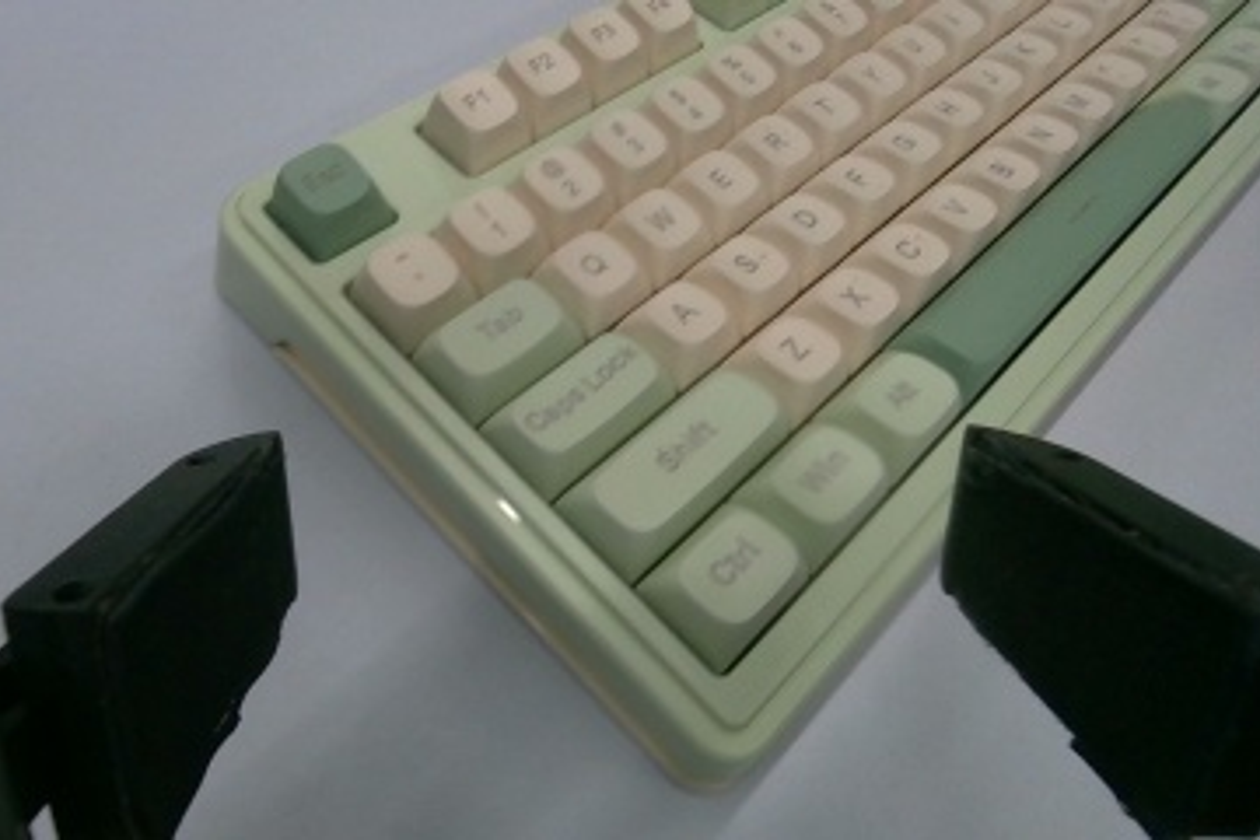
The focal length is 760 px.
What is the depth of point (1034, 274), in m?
0.151
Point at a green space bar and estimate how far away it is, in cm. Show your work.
Position in the image: (985, 316)
Edges: (1036, 203), (1098, 265)
Span in the image = √((1098 - 1036)² + (265 - 203)²) = 88 px
True span ≈ 1.8 cm
Depth = focal length × true span / span in the image = 760 × 1.8 / 88 = 15.5 cm
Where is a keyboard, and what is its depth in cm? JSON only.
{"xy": [757, 236], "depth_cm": 15.1}
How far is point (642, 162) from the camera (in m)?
0.156
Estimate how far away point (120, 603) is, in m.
0.061
